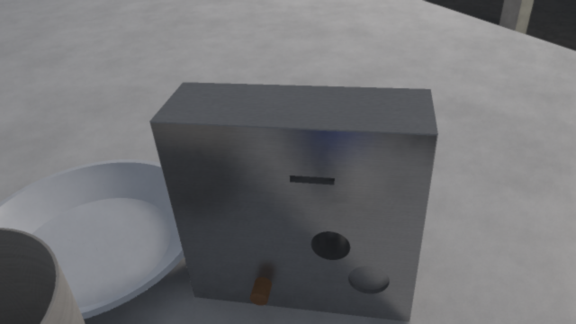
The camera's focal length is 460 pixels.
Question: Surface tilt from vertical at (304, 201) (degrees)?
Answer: 0

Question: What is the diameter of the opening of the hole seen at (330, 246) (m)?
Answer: 0.02

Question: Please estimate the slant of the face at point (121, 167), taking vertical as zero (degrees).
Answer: 44

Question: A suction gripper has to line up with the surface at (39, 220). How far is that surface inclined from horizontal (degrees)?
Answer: 36

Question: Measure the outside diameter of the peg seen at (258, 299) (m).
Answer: 0.01

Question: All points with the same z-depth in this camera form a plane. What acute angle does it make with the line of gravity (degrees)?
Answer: 34

